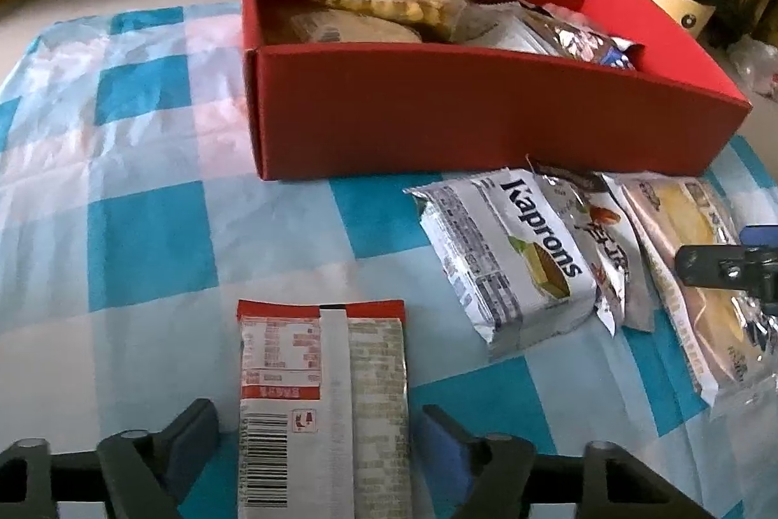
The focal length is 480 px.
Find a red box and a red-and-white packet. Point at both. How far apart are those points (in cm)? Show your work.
Red box: pixel (329, 107), depth: about 17.1 cm
Red-and-white packet: pixel (322, 378), depth: about 16.2 cm
Difference across the image: about 10.0 cm
Depth difference = 17.1 - 16.2 = 0.9 cm
Distance = sqrt(difference across the image^2 + depth difference^2) = sqrt(10.0^2 + 0.9^2) = 10.0 cm
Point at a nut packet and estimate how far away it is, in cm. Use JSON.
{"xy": [520, 277], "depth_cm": 17.3}
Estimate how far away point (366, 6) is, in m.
0.207
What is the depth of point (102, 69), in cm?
24.9
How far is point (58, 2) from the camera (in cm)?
77.8
